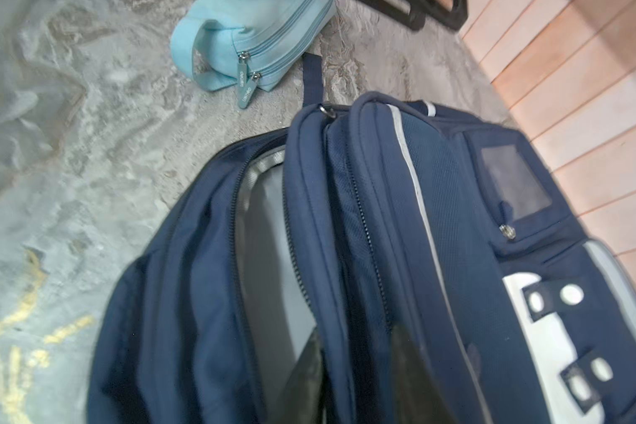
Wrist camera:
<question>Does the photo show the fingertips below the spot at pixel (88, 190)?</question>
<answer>yes</answer>
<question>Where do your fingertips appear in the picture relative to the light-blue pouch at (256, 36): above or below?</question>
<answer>below</answer>
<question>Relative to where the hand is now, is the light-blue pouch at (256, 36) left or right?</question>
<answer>left</answer>
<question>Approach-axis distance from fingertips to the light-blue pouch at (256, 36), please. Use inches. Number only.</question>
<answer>9.9</answer>
